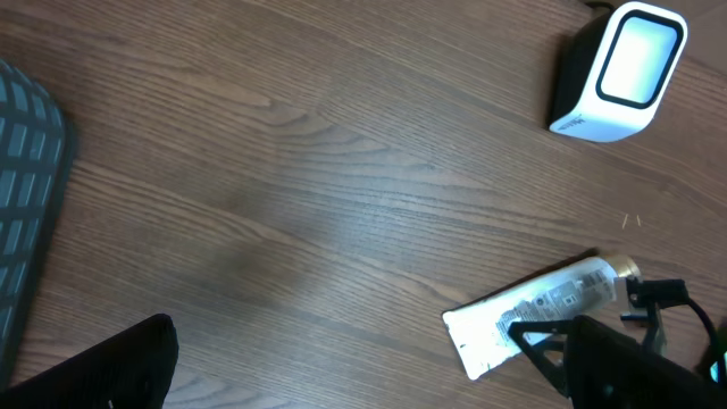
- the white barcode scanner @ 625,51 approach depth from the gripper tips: 31.9 cm
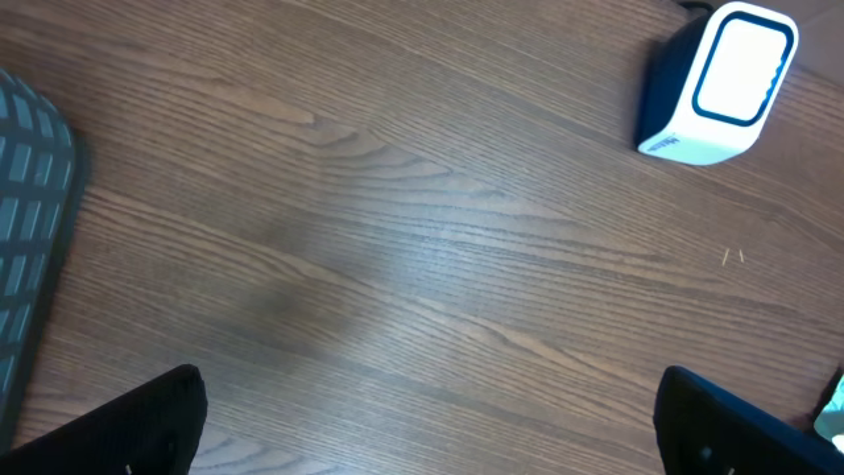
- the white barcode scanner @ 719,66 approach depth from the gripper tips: 31.7 cm
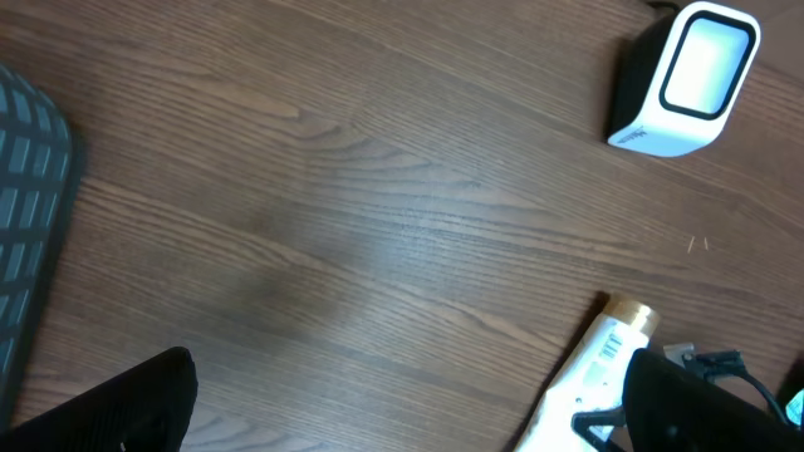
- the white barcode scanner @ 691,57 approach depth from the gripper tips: 31.9 cm
